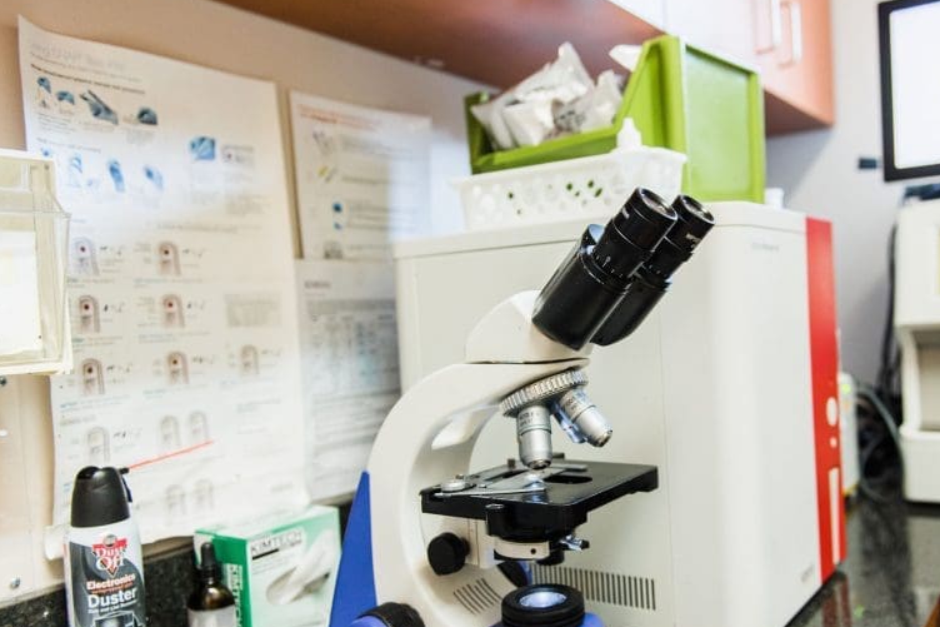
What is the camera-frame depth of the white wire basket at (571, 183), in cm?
93.7
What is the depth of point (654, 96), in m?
1.021
